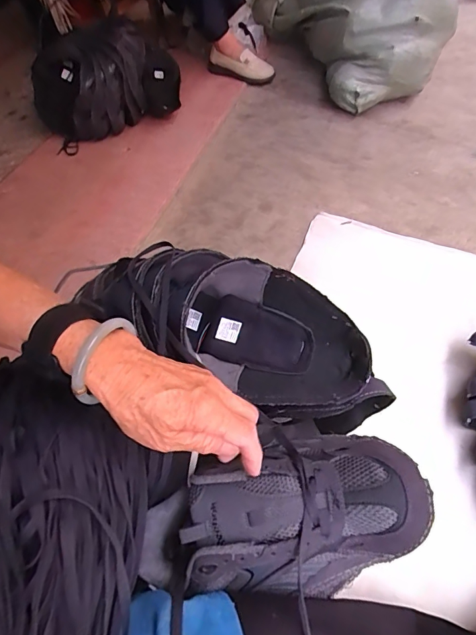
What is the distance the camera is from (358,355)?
0.499 metres

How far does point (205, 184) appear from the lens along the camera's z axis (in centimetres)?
111.2

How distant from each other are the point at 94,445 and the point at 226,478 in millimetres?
114

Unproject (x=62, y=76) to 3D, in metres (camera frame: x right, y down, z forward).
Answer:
(-0.559, -0.774, 1.251)

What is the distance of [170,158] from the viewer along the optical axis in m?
1.164

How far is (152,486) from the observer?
38.9 centimetres

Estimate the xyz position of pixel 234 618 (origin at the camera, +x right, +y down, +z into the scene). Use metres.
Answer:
(-0.001, 0.218, 0.312)

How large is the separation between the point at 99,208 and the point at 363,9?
3.197 ft

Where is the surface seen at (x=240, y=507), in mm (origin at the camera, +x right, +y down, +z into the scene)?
(3, 153, 340)

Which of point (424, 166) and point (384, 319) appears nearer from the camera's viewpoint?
point (384, 319)

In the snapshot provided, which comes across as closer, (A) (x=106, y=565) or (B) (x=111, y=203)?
(A) (x=106, y=565)

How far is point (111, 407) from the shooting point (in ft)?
0.971

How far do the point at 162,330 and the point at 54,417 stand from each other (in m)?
0.127

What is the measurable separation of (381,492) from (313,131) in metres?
1.146

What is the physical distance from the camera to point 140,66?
3.797 feet

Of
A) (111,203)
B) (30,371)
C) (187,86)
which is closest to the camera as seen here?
(30,371)

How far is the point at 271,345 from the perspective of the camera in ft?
1.637

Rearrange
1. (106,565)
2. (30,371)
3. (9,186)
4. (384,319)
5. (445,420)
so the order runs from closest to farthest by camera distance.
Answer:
(106,565) → (30,371) → (445,420) → (384,319) → (9,186)

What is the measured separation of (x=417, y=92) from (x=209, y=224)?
0.831m

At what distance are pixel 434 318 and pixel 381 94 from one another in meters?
0.814

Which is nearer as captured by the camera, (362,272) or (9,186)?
(362,272)

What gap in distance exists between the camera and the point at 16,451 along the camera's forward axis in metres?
0.331

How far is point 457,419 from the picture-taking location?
2.353 ft
